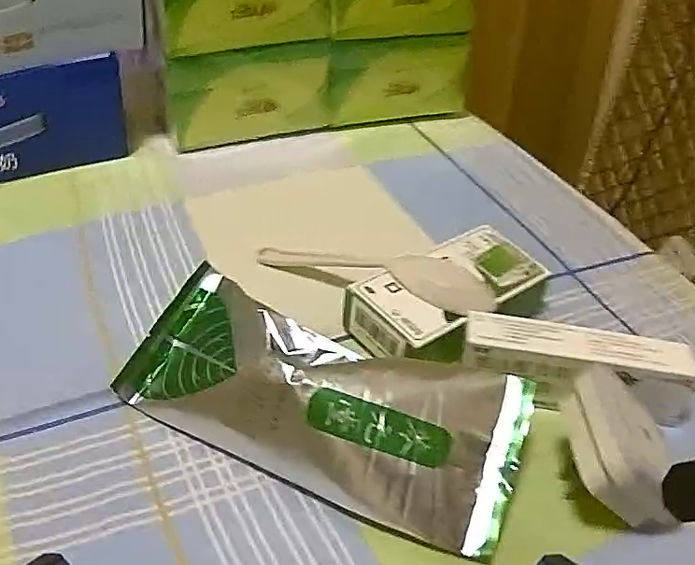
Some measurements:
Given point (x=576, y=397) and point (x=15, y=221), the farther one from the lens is point (x=15, y=221).
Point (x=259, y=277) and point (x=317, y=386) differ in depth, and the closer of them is point (x=317, y=386).
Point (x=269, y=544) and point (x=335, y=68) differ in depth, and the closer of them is point (x=269, y=544).
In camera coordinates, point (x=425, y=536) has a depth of 27 centimetres.
